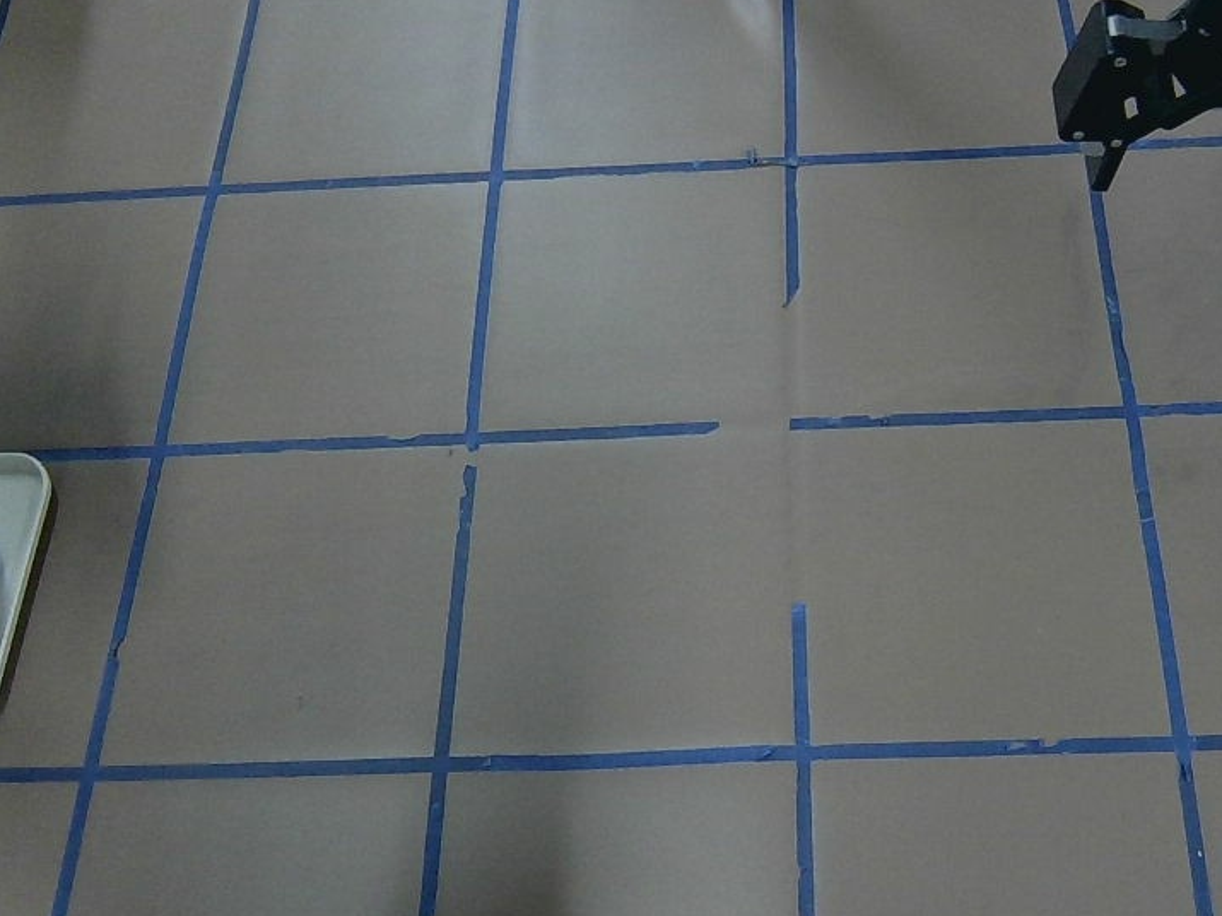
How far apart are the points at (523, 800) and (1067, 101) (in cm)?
54.7
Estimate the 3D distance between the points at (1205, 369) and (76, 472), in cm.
84.9
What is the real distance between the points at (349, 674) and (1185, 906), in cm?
56.9
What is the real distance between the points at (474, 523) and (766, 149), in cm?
38.9
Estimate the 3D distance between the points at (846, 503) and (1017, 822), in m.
0.243
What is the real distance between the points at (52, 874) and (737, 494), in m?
0.513
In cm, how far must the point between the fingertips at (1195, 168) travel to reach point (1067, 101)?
8.8
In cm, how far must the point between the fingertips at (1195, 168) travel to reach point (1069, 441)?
33.1
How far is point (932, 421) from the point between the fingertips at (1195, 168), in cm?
34.3
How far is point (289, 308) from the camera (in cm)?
94.9
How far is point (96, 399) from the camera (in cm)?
92.7
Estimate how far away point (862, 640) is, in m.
0.814
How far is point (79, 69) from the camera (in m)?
1.069
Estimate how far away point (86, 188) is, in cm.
100.9
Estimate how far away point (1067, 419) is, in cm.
87.1
